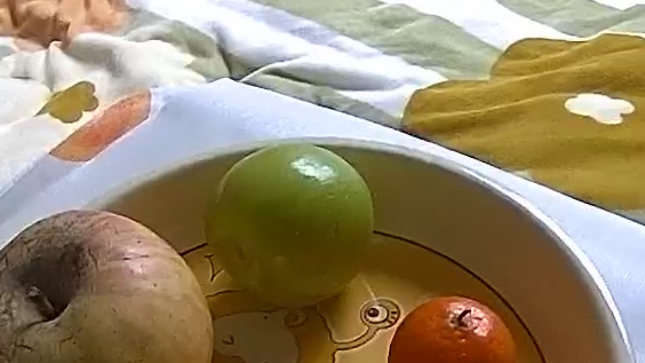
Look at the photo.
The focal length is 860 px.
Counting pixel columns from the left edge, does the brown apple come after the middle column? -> No.
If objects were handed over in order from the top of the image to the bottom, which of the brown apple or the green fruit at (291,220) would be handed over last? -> The brown apple.
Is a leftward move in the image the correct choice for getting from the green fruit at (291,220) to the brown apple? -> Yes.
